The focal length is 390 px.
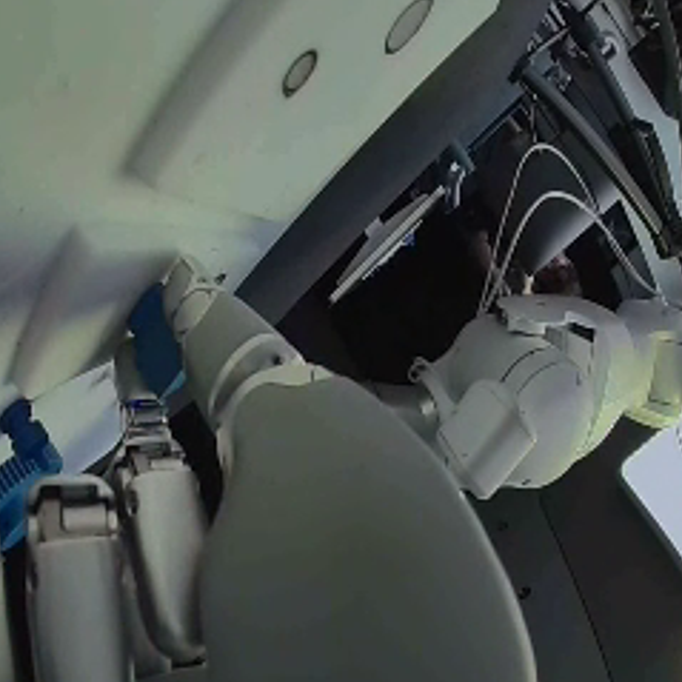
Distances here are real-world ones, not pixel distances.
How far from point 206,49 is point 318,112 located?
57 millimetres

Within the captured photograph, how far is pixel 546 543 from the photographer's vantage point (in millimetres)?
2150

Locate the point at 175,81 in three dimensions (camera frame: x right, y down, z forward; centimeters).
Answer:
(-3.2, -4.6, 7.3)

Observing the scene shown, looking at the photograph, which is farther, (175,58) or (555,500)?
(555,500)

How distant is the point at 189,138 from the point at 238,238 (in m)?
0.087

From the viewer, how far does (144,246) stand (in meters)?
0.101

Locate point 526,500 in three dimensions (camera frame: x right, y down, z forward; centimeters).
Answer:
(138.4, 84.1, 260.4)

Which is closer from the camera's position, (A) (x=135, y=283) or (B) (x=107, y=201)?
(B) (x=107, y=201)

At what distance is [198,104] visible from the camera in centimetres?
7.5

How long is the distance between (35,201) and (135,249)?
38mm

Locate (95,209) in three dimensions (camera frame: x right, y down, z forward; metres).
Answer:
(-0.055, -0.028, 0.078)

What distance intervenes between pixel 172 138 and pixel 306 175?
0.091 metres

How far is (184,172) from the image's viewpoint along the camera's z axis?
0.086 m

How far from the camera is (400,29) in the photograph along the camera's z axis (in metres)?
0.116

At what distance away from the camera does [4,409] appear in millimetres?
94

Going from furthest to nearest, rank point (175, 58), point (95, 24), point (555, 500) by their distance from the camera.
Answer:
point (555, 500) → point (175, 58) → point (95, 24)

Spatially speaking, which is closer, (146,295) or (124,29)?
(124,29)

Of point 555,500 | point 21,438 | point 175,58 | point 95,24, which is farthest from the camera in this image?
point 555,500

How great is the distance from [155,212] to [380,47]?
0.277 feet

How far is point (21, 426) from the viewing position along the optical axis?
0.099 metres

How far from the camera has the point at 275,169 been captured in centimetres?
13.1

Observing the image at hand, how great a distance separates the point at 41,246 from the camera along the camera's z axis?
68 millimetres

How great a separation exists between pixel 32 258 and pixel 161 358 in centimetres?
5.3
